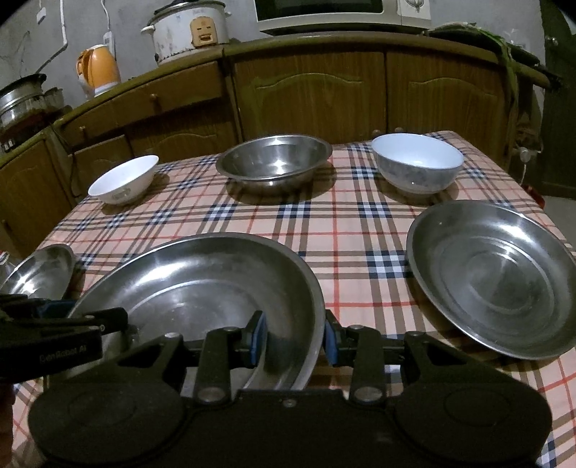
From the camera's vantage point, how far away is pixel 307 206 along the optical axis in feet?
1.121

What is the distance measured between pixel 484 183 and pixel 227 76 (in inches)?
24.47

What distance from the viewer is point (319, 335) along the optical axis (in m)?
0.120

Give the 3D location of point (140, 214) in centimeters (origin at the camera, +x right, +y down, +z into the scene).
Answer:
(-24.4, -6.3, 38.9)

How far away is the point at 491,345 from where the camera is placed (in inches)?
5.38

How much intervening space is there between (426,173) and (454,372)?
0.909 feet

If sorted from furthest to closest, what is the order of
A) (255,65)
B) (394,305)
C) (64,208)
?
(64,208) → (255,65) → (394,305)

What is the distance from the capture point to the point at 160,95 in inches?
22.96

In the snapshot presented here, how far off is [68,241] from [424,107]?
834 mm

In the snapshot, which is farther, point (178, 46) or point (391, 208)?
point (178, 46)

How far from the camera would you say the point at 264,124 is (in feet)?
2.101

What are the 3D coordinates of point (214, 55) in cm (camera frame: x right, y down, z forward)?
(-19.1, -50.0, 52.5)

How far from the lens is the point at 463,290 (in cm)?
20.5

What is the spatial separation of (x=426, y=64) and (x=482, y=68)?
0.545 ft

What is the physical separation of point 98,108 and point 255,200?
74.1 centimetres

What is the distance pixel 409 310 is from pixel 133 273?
0.239 meters

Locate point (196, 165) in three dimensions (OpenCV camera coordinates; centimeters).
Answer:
(-19.5, -18.3, 51.5)

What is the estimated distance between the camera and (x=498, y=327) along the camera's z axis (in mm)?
168

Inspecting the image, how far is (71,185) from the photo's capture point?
2.731 ft

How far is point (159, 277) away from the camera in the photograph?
217 millimetres

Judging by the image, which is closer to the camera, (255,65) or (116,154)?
(255,65)

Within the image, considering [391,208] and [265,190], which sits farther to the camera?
[265,190]

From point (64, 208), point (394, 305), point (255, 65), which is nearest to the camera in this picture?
point (394, 305)
